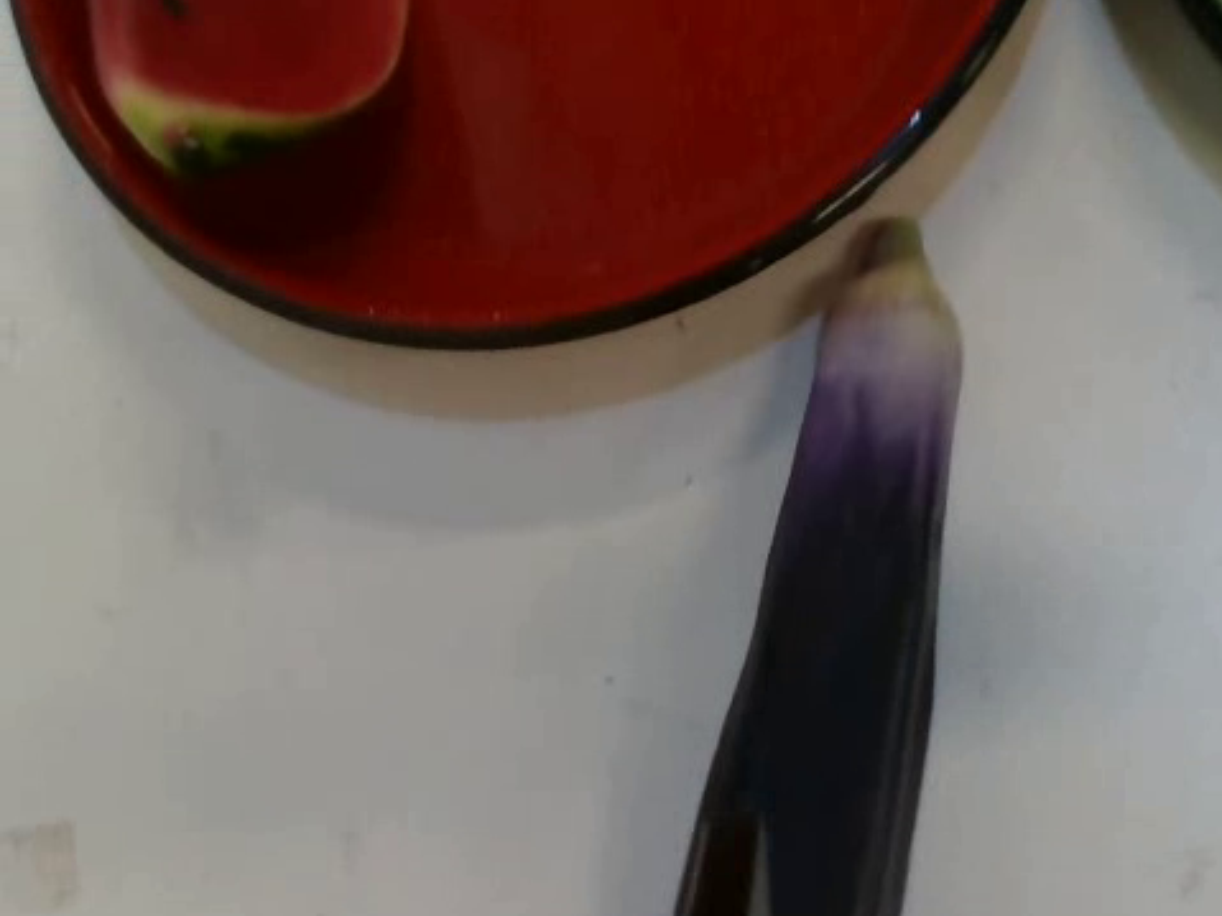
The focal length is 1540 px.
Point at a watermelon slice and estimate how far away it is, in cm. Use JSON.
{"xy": [243, 62], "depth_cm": 32.0}
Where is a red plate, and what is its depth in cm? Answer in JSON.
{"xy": [641, 205], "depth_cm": 35.0}
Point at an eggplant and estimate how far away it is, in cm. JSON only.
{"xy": [855, 715], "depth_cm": 28.8}
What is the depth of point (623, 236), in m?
0.347
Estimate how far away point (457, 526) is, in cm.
35.1
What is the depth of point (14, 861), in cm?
36.0
